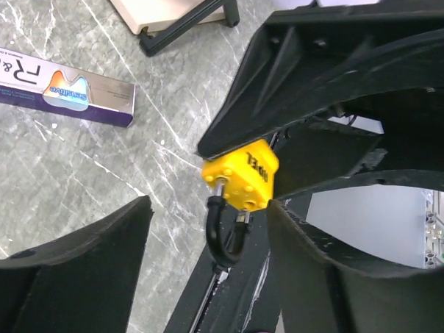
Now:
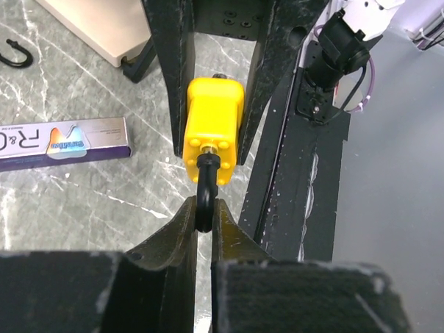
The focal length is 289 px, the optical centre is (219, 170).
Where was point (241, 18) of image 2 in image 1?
moved
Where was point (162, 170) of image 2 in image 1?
[155, 151]
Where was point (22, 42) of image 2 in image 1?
out of view
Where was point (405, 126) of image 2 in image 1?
hidden
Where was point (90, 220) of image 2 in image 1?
[68, 180]
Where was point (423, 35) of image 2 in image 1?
hidden
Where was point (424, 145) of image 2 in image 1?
[376, 197]
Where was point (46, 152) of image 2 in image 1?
[43, 93]
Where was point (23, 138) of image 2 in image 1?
[19, 69]
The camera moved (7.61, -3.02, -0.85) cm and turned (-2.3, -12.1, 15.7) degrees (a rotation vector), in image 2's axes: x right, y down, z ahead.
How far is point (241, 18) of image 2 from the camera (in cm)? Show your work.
In image 1: it moved, so can't triangulate
Depth by eye ≈ 15.5 cm
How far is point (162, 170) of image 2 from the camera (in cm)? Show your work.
In image 1: (155, 151)
Lens distortion: small
Without the rotation = (155, 151) rotated by (2.3, 12.1, -15.7) degrees = (212, 149)
Shift in x = 212 − 162 = 50 px
Pixels from centre = 212 − 219 = -7 px
Depth = (focal length × move right − pixels from centre × move ahead) / shift = (289 × 7.61 − (-7) × (-0.85)) / 50 = (2199.29 − 5.95) / 50 = 2193.34 / 50 = 43.9 cm
